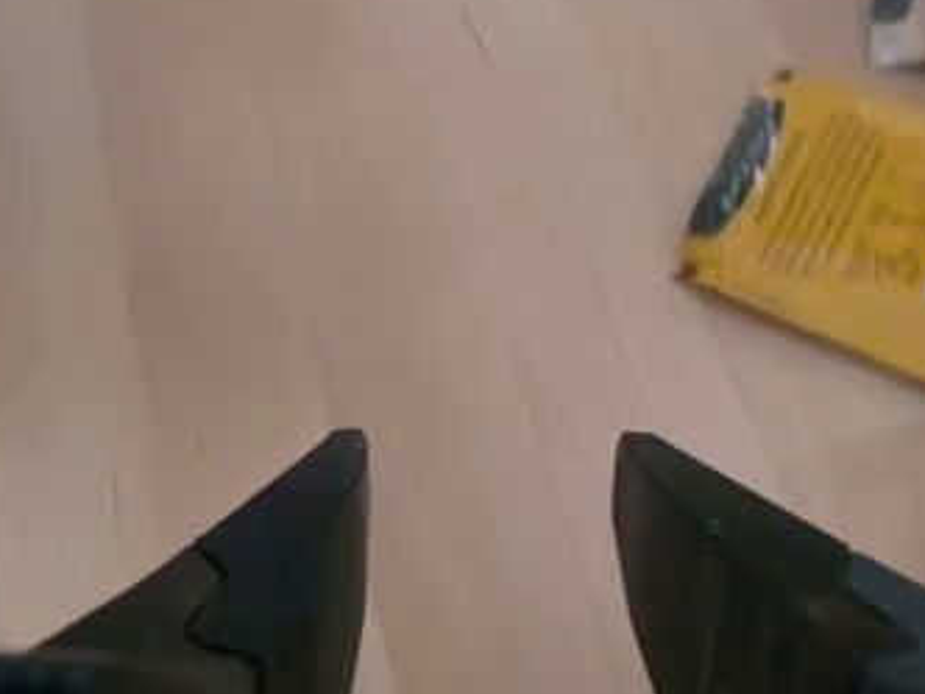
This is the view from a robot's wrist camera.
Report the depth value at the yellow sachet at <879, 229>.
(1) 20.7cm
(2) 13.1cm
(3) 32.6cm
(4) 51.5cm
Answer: (1) 20.7cm
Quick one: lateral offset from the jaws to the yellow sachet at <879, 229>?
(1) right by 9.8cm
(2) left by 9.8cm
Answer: (1) right by 9.8cm
